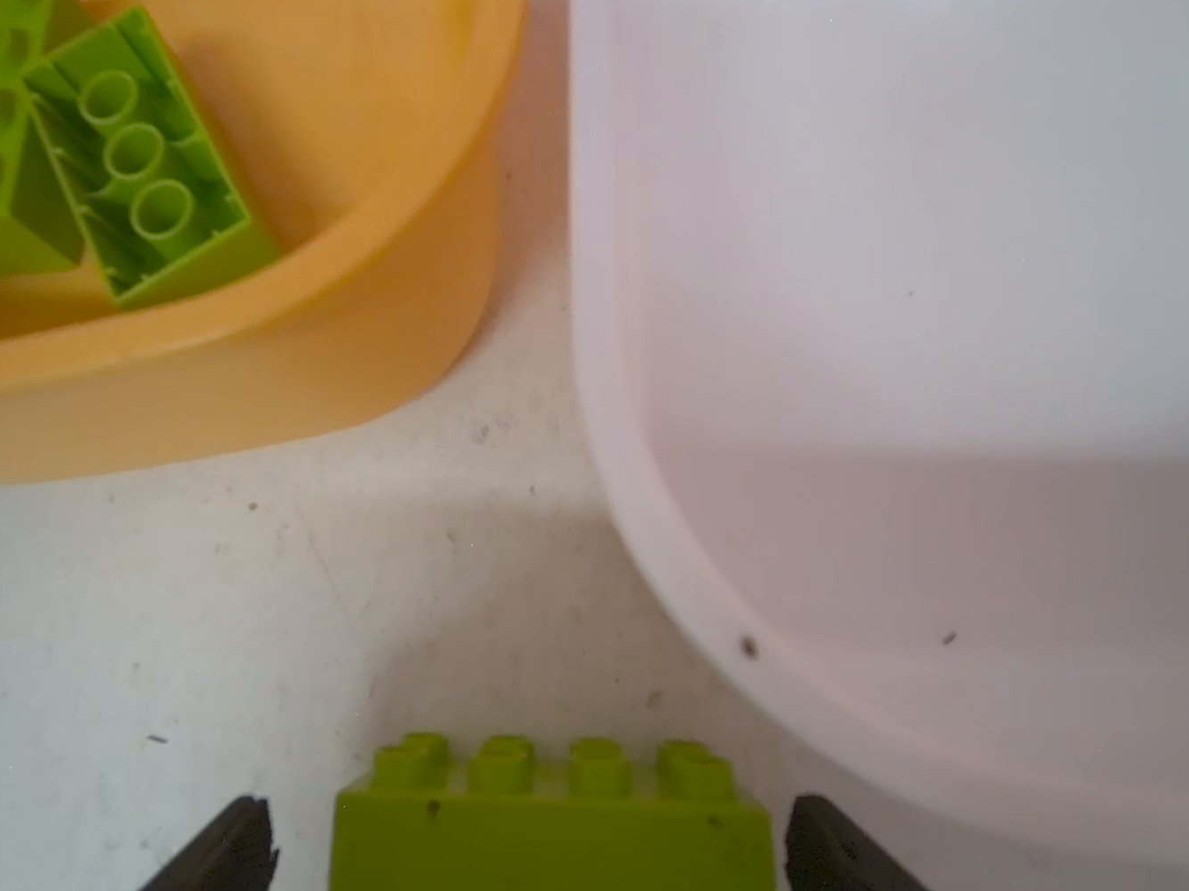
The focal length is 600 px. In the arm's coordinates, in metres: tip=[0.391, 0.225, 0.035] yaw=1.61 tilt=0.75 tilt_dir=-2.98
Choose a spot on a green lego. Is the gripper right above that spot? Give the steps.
Green lego: pixel (551, 871)
Where the gripper would land: (513, 831)
Offset right in the picture ≈ 0.006 m
Offset up in the picture ≈ -0.003 m
Picture right, in the arm's axes = (cos(yaw), sin(yaw)) = (cos(1.61), sin(1.61)) = (-0.039, 0.999)
Picture up, in the arm's axes = (-sin(yaw), cos(yaw)) = (-0.999, -0.039)
Move = offset right · picture right + offset up · picture up = 0.006 · (-0.039, 0.999) + (-0.003) · (-0.999, -0.039) = (0.003, 0.006) m
Goal = tip + move = (0.391, 0.225) + (0.003, 0.006) = (0.394, 0.231) m
Length of the move = √(0.003² + 0.006²) = 0.007 m
Lined up (within 0.02 m)? 0.007 < 0.02, so yes
